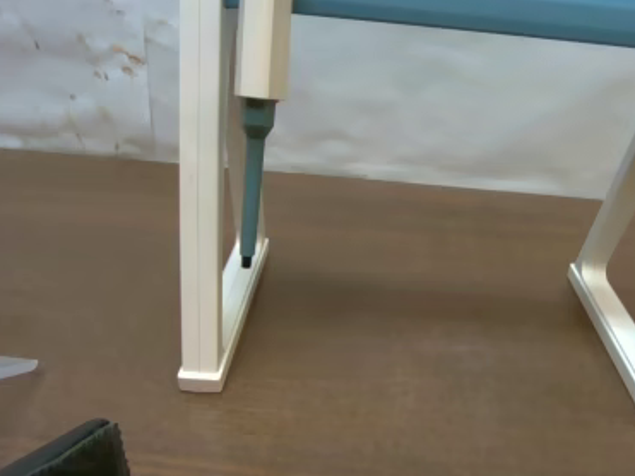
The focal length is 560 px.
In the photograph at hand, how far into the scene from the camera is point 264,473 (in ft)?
0.947

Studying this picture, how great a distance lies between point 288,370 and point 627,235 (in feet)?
1.260

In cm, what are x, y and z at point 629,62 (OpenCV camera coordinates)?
(32.2, -18.2, 54.9)

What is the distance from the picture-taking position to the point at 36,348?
14.64 inches

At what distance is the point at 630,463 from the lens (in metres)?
0.291

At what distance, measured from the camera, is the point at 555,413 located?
32.3cm

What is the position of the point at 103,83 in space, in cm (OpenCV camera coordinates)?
(-22.0, -16.1, 61.7)

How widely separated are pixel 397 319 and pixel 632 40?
23.2 centimetres

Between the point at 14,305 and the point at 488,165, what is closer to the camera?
the point at 14,305

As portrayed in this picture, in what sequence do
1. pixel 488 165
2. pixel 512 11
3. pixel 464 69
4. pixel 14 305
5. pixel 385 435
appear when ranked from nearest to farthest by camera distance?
pixel 512 11 → pixel 385 435 → pixel 14 305 → pixel 464 69 → pixel 488 165

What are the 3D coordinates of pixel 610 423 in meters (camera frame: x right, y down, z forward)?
(0.176, 0.112, 0.316)

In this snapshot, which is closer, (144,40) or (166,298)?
(166,298)

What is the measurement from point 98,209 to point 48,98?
171 mm

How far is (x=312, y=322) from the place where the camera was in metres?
0.399

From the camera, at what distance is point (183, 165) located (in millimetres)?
327

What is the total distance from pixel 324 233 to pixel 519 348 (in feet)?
0.686

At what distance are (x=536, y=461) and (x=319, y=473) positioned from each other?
119mm

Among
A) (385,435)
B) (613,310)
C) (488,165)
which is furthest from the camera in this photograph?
(488,165)

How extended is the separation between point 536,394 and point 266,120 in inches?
9.16

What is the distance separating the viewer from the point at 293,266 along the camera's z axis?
0.466 m

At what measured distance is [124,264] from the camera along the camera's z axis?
0.462 meters

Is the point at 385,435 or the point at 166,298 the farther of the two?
the point at 166,298

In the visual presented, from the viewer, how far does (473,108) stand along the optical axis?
1.931 feet
